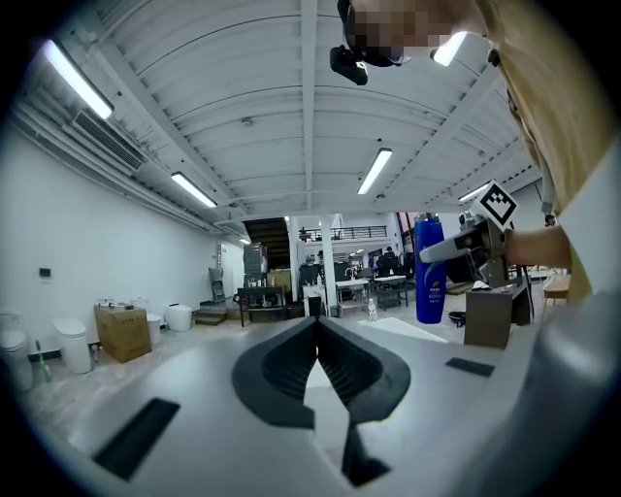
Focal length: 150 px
Please report the distance between the lens and pixel (387, 207). I need it in feet. Reply in plain English.
Approximately 12.7 feet.
Need depth of pixel (400, 122) from the camera. I need it in feet. Reply in plain English.
4.7 feet from the camera.
How long would a straight line from pixel (416, 209) to pixel (387, 207) be, in feet? Reply in plain English.
It's about 3.5 feet.
I want to know how far pixel (279, 121) is from the camera. I need it in feet. Reply in plain English.
Its depth is about 4.7 feet.
Pixel (267, 140) and pixel (378, 281): which of them is farther from the lens? Reply in plain English.
Pixel (378, 281) is the more distant one.
the depth at pixel (434, 139), in feet? Reply in plain English.
The camera is 5.0 feet from pixel (434, 139).
What's the range from the camera to pixel (416, 209), in feet? Reply in plain English.
The camera is 12.8 feet from pixel (416, 209).
